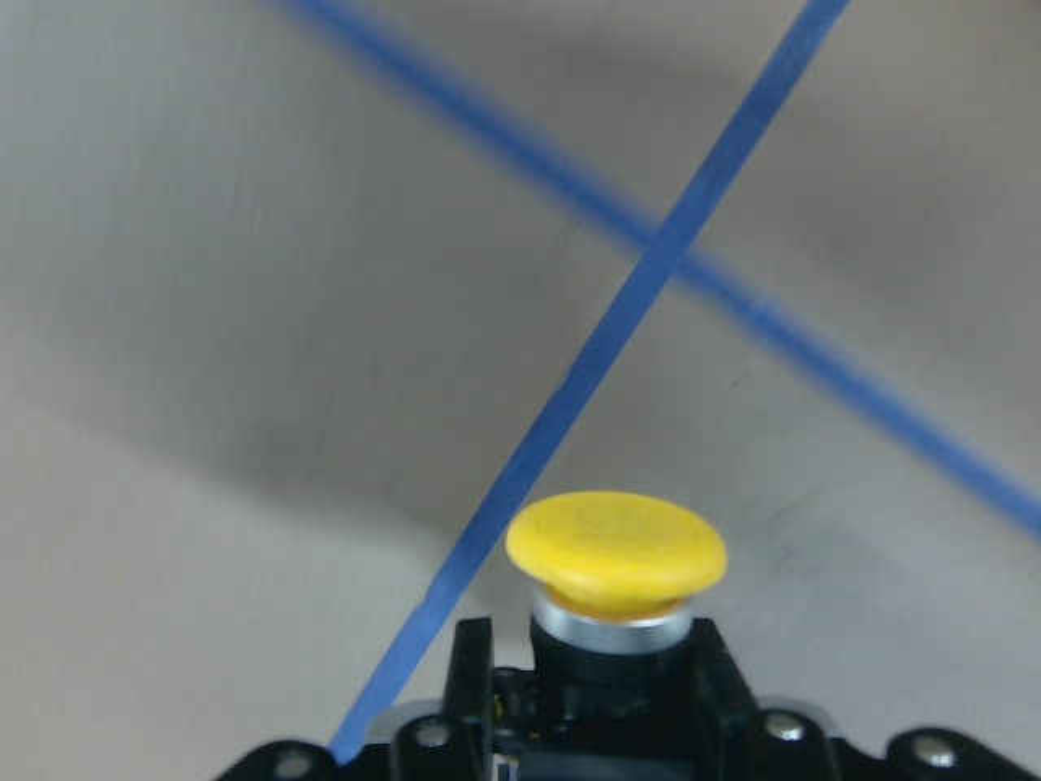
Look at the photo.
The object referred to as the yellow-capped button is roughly 3.8 centimetres long.
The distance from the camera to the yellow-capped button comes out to 12.6 centimetres.
